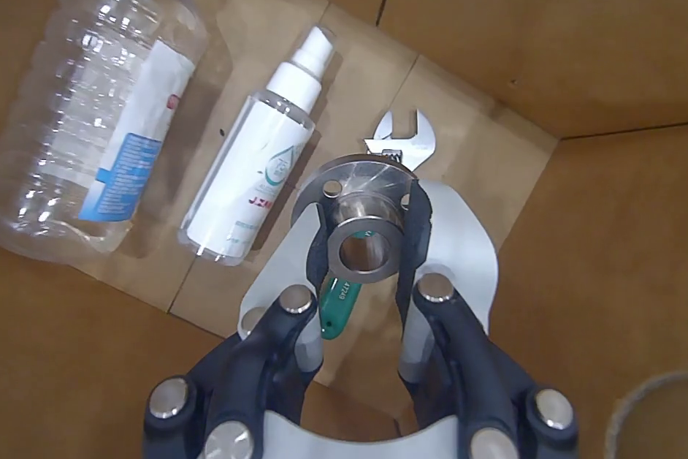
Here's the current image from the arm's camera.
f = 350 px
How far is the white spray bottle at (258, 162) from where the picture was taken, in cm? 18.2 centimetres
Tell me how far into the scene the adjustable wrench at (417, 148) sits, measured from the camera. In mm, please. 214 millimetres
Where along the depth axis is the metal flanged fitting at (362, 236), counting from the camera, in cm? 12.5 centimetres
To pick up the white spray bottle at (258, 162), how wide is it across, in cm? 3.7 centimetres
